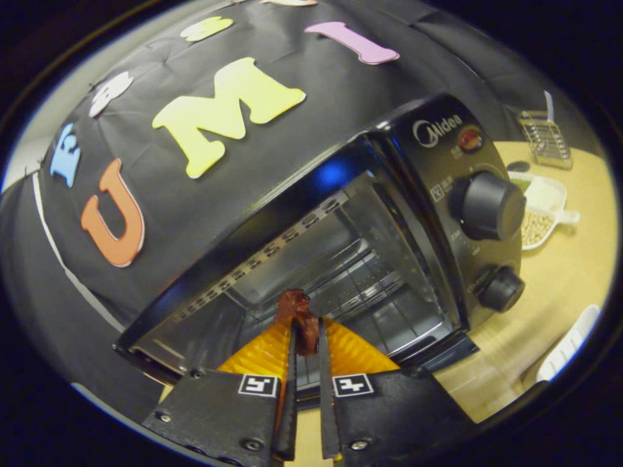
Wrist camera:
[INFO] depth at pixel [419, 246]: 9.9 cm.
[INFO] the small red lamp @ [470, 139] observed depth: 6.0 cm.
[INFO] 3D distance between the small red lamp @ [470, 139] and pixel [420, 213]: 4.7 cm.
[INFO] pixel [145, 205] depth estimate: 41.5 cm.
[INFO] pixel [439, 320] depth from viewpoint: 12.8 cm.
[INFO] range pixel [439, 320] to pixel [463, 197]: 11.8 cm.
